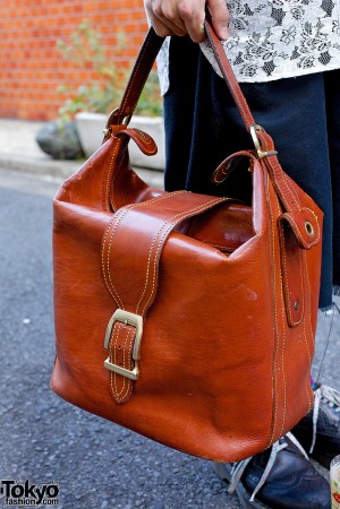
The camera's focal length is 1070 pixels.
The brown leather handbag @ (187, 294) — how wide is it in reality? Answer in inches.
I'd say 11.0 in.
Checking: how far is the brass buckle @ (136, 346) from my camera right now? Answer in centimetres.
The depth is 113.3 cm.
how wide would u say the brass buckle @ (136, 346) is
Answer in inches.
I'd put it at 1.5 in.
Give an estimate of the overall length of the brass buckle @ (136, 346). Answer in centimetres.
It's 6.9 cm long.
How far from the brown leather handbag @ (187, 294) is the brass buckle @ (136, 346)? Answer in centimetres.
Straight line: 8.7 cm.
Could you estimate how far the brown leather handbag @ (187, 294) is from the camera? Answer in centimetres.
I'd estimate 109.3 cm.
